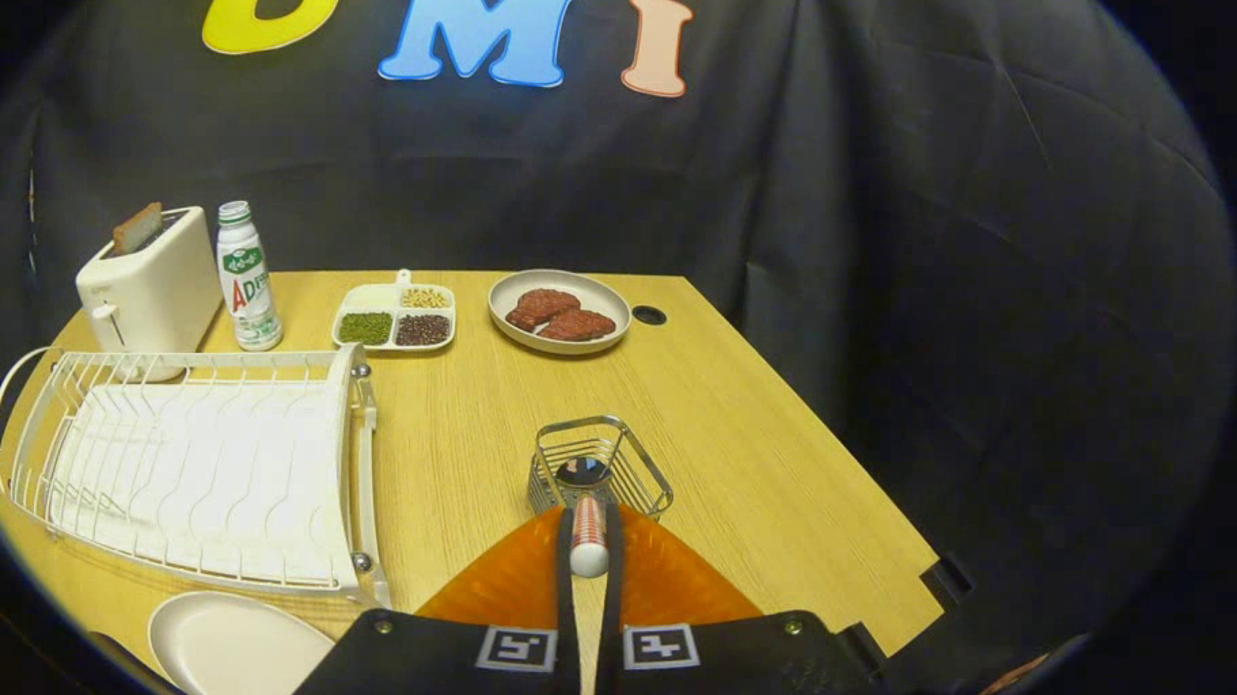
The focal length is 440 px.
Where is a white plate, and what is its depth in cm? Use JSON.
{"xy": [595, 295], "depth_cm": 67.2}
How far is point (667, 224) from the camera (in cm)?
101.5
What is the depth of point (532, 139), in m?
0.797
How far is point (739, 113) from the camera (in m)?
0.914
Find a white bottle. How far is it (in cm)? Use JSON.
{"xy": [251, 311], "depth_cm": 38.3}
